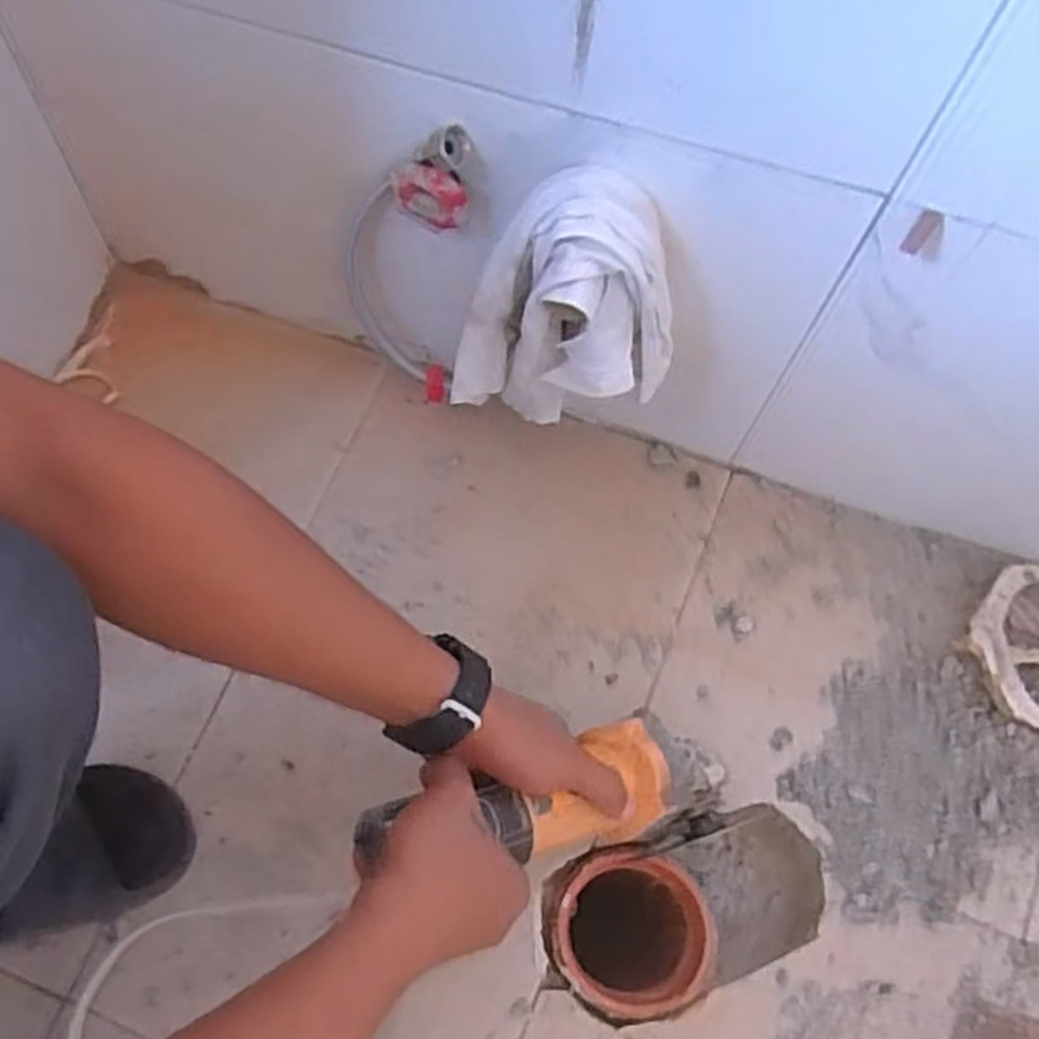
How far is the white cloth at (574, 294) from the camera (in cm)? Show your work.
Edges: (558, 171), (556, 422)
Physical size ≈ 15.7 cm
Apparent size = √((558 − 556)² + (422 − 171)²) = 251 px
Focal length ≈ 900 px
Distance = focal length × physical size / apparent size = 900 × 15.7 / 251 = 56.3 cm
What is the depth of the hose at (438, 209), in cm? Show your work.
Edges: (454, 124), (399, 370)
Physical size ≈ 18.0 cm
Apparent size = √((454 − 399)² + (370 − 124)²) = 252 px
Distance = focal length × physical size / apparent size = 900 × 18.0 / 252 = 64.3 cm
